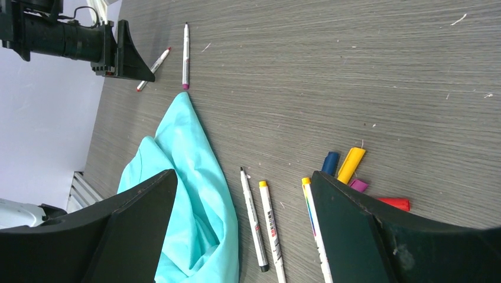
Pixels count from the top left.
1. How far would my fingertips travel in a straight line to get to the teal cloth located at <199, 256>? I need it in cm. Return JSON.
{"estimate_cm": 23.4}
2. Distance of the slim white pen located at <263, 186> from the gripper fingertips? I need it in cm. Return JSON.
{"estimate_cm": 17.7}
